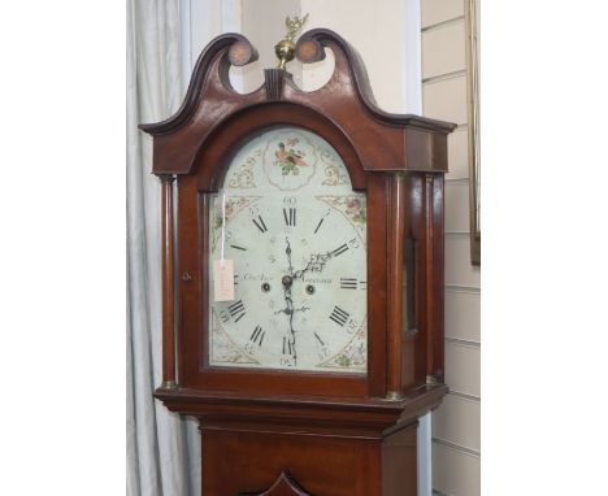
<question>Hey, how wide's the painted clock dial at [289, 257]? (in meters)</question>
<answer>0.29 meters</answer>
<question>For a two-finger grasp, how wide is the paper price tag at [222, 281]? (in meters)</question>
<answer>0.04 meters</answer>
<question>How long is the paper price tag at [222, 281] in reality? (in meters)</question>
<answer>0.08 meters</answer>
<question>Need to know how long the painted clock dial at [289, 257] is before moving on. (in meters)</question>
<answer>0.46 meters</answer>
<question>Tell me the distance from the viewpoint to the paper price tag at [222, 281]. (in meters)</question>
<answer>2.50 meters</answer>
